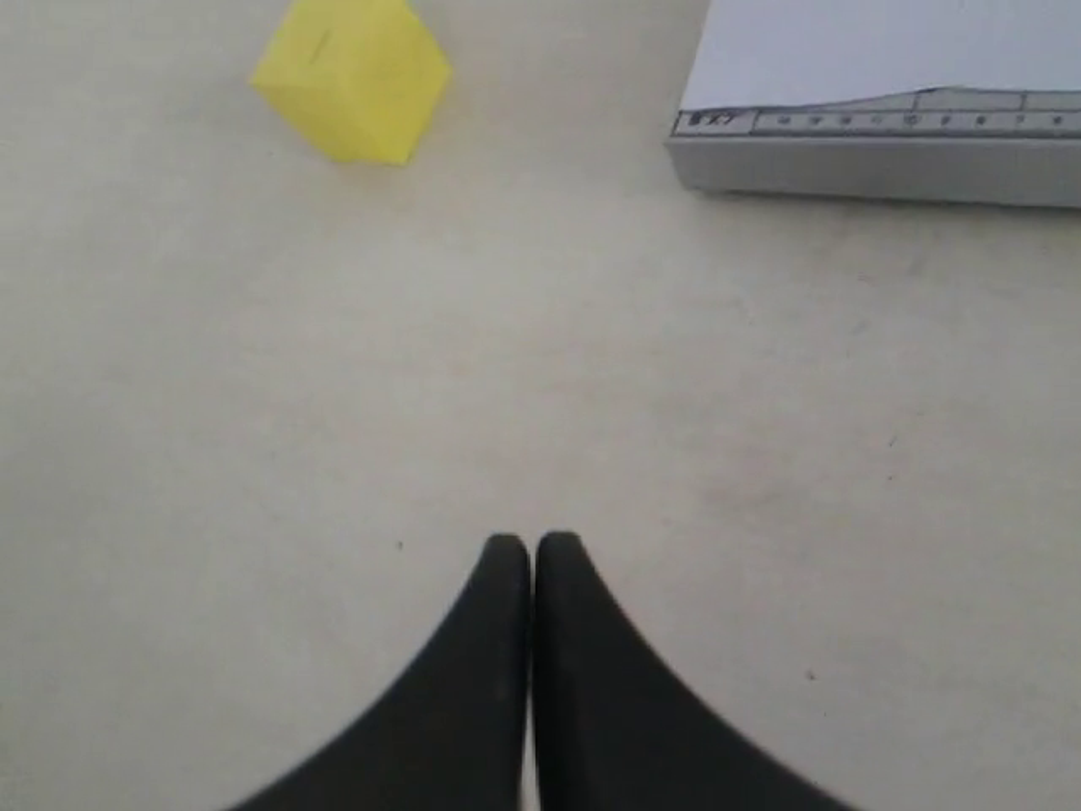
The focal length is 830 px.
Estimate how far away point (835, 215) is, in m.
0.31
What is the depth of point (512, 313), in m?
0.35
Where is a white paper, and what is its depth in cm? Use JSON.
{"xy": [767, 51], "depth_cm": 30.3}
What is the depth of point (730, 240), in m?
0.32
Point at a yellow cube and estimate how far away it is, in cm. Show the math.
Pixel: (355, 71)
Opposite edges: (278, 29), (429, 112)
Size in pixels = √((429 - 278)² + (112 - 29)²) = 172 px
Physical size ≈ 8.2 cm
Depth = focal length × physical size / size in pixels = 830 × 8.2 / 172 = 39.6 cm
